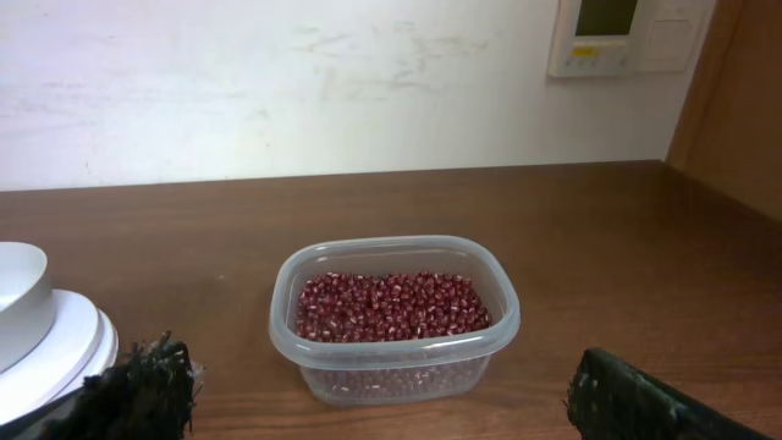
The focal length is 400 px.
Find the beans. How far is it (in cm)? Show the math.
Location: (391, 306)
Endpoints: (298, 308), (482, 305)
Span in pixels = sqrt((482 - 298)**2 + (308 - 305)**2) = 184 px
Physical span ~ 13.5 cm
Depth = focal length * physical span / span in pixels = 400 * 13.5 / 184 = 29.3 cm
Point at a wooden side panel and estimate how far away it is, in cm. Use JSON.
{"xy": [741, 110], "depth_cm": 56.1}
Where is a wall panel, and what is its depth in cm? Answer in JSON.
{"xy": [611, 37], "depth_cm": 56.1}
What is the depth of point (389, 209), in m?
0.526
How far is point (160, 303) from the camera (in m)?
0.365
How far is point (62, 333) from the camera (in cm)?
27.8
